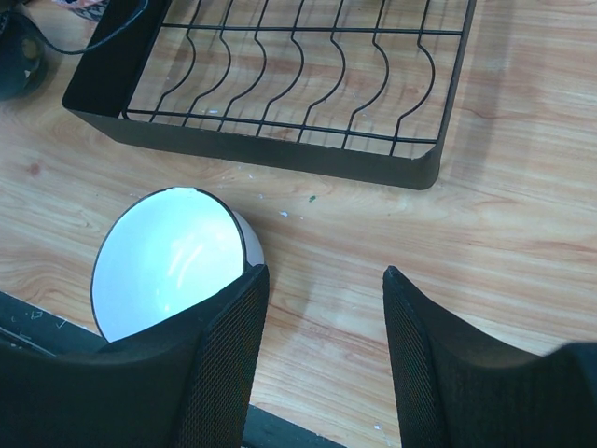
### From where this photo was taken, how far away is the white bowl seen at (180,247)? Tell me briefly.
29.8 centimeters.

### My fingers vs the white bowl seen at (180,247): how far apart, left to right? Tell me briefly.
11.4 centimeters to the left or so.

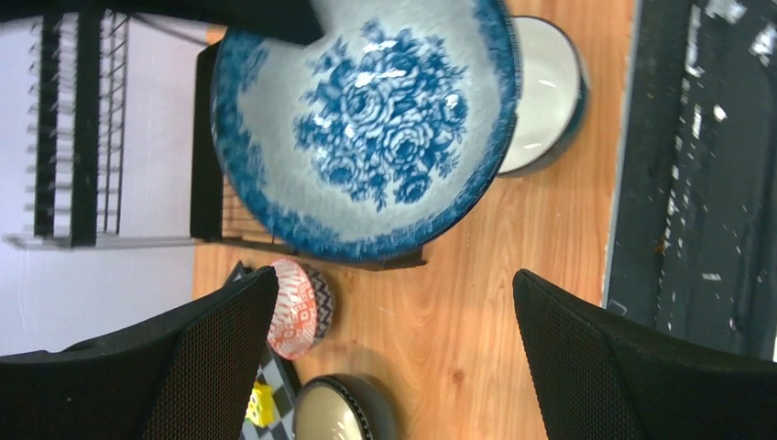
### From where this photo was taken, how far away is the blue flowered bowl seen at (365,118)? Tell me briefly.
18.7 centimeters.

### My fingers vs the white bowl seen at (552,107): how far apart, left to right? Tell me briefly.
10.3 centimeters to the right or so.

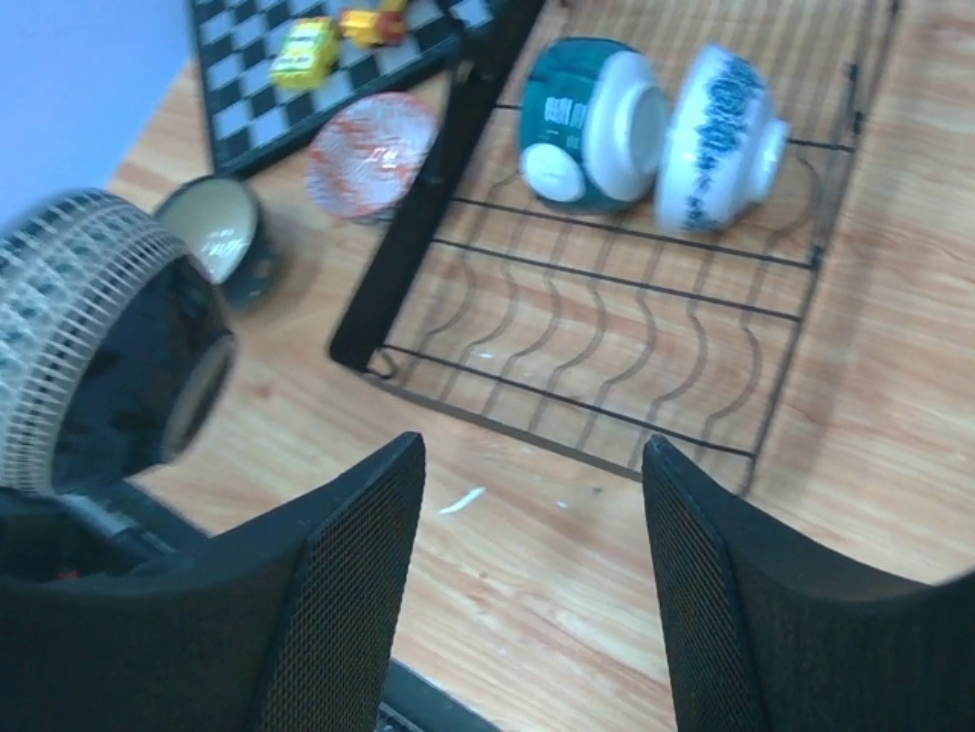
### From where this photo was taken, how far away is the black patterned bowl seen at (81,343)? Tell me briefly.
20.0 centimeters.

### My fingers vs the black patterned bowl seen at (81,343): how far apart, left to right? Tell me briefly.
14.1 centimeters to the left or so.

